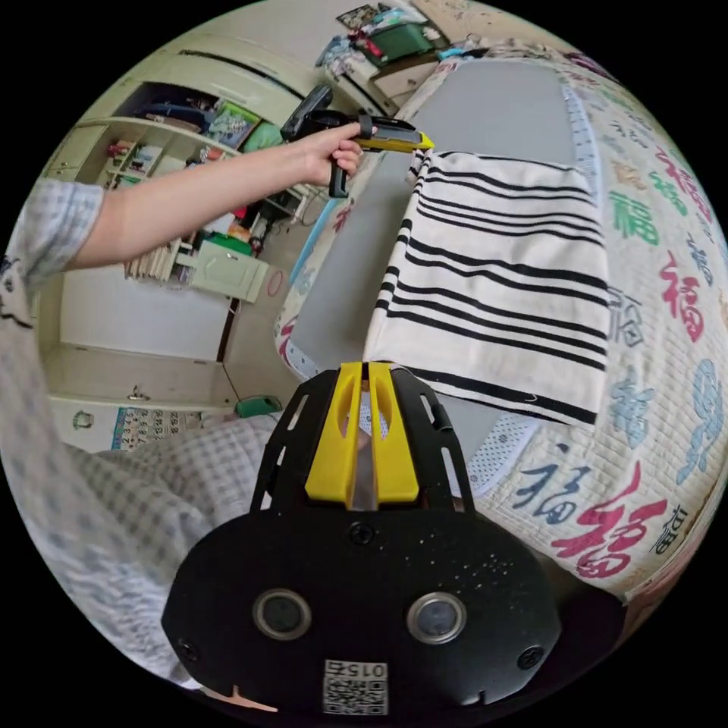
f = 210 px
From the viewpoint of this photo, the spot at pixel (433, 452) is 7.0 cm away.
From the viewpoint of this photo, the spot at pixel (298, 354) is 42.1 cm away.
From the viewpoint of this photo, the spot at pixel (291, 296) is 47.8 cm away.
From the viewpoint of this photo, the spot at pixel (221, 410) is 153.7 cm away.
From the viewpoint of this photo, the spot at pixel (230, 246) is 145.3 cm away.
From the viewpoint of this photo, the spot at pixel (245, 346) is 184.3 cm away.
